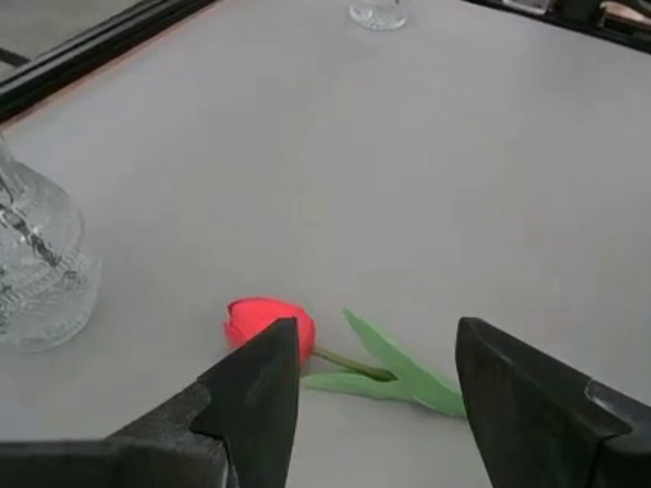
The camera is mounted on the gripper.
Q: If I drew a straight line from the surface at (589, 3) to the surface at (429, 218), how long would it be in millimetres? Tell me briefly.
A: 392 mm
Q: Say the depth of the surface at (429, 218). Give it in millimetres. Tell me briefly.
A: 349 mm.
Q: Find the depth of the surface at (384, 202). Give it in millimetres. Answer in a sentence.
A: The camera is 354 mm from the surface at (384, 202).
